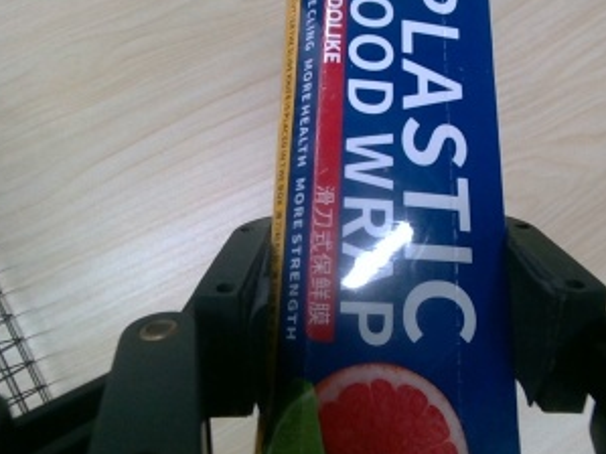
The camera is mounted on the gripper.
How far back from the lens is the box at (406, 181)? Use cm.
The depth is 8.9cm.
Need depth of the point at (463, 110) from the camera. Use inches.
That's 3.8in.
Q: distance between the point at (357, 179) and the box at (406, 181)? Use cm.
It comes to 1.0cm.
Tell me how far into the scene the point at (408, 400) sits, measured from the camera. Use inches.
Somewhere near 3.1in.
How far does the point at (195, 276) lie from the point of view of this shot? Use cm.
Close to 24.7cm.
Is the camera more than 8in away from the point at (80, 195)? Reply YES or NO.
YES
